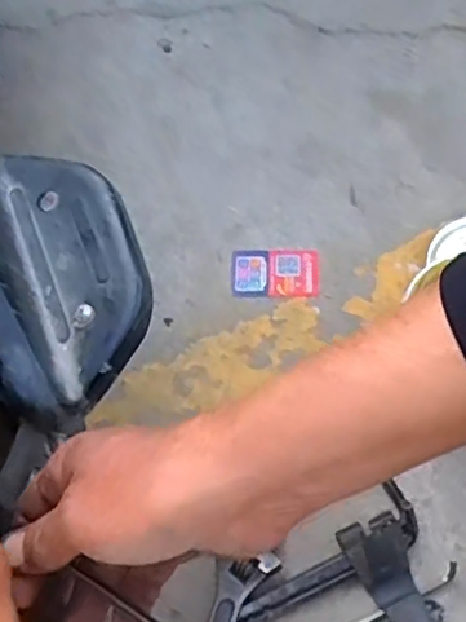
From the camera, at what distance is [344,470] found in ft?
0.93

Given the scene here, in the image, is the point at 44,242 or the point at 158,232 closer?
the point at 44,242

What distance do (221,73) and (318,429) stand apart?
663mm

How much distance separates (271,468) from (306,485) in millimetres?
15

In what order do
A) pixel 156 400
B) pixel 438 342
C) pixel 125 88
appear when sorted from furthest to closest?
pixel 125 88 → pixel 156 400 → pixel 438 342

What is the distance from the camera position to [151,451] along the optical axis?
0.30 meters

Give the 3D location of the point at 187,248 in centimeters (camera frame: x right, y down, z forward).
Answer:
(-4.5, -6.3, 75.6)

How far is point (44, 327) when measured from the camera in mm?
443

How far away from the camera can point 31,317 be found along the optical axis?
435 mm

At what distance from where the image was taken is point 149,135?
82.6 centimetres

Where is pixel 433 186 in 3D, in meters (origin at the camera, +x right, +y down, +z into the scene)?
(0.210, -0.130, 0.771)

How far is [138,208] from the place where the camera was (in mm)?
776

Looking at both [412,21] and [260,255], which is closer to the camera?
[260,255]

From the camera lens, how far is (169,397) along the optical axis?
2.242 feet

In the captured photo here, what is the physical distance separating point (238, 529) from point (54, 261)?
0.763 ft

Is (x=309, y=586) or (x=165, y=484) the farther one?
(x=309, y=586)

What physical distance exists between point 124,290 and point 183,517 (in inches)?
7.37

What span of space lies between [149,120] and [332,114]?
8.08 inches

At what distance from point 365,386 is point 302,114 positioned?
0.60 metres

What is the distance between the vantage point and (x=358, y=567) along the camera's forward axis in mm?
593

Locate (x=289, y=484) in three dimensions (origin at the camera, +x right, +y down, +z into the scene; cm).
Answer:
(2.1, 6.5, 28.5)

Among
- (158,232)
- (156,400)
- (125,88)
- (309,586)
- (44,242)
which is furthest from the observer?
(125,88)

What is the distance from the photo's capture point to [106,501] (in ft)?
0.96
